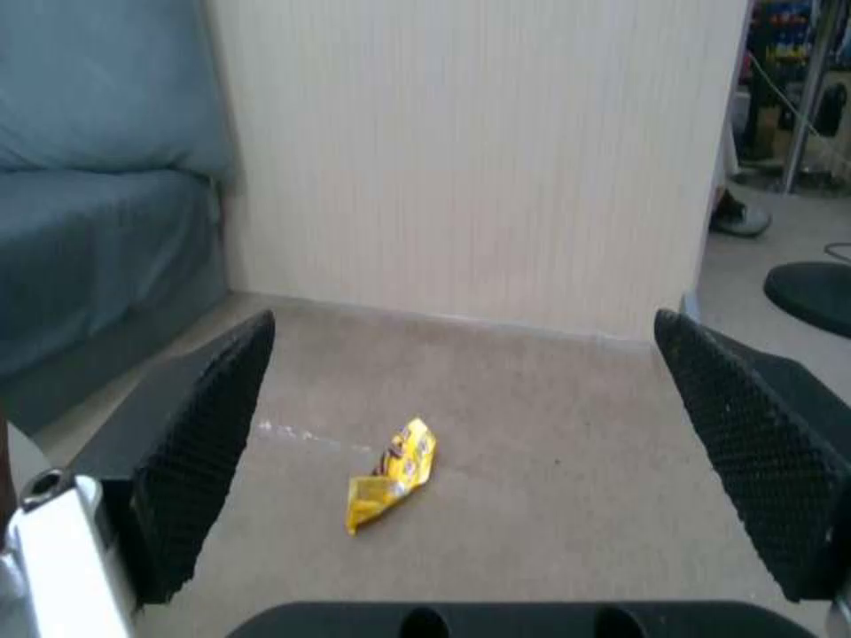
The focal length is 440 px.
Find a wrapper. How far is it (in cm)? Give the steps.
Location: (392, 477)
Edges: (345, 523), (434, 434)
Apparent span = √((434 − 345)² + (523 − 434)²) = 126 px
True span ≈ 18.9 cm
Distance = focal length × true span ÷ apparent span = 440 × 18.9 ÷ 126 = 66.0 cm
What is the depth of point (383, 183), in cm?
108.1
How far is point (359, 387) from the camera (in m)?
0.927
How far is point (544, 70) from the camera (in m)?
0.898
